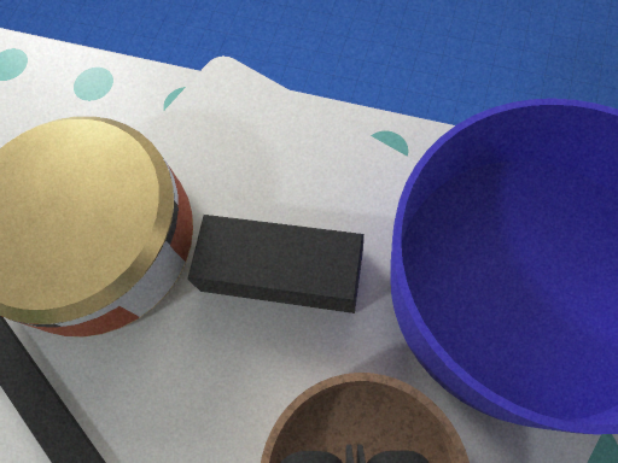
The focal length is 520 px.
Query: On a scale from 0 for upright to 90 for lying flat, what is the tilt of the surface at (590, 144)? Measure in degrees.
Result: 3
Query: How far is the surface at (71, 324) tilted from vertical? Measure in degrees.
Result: 1
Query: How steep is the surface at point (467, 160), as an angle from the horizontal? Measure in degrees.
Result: 87
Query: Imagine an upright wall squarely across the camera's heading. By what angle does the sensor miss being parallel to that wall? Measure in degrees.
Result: 69
